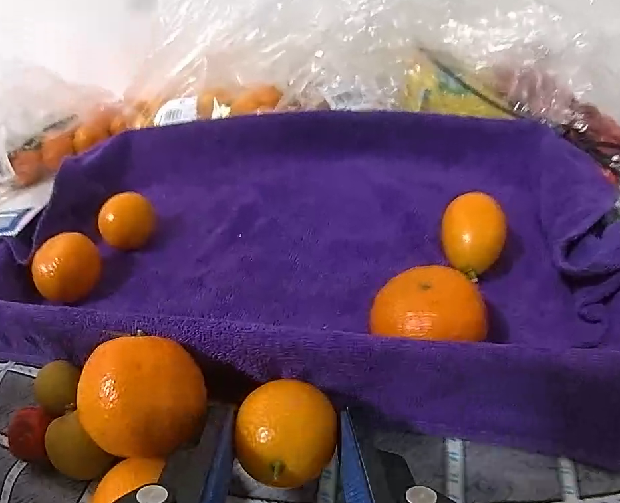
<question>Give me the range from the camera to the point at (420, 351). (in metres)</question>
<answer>0.115 m</answer>
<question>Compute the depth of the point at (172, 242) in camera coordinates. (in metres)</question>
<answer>0.230 m</answer>
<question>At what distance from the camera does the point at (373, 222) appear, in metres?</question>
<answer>0.223 m</answer>
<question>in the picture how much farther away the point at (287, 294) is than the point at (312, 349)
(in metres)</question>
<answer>0.064 m</answer>
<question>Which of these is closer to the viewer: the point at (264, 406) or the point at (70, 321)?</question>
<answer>the point at (264, 406)</answer>
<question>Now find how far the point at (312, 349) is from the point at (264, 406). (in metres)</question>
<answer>0.024 m</answer>
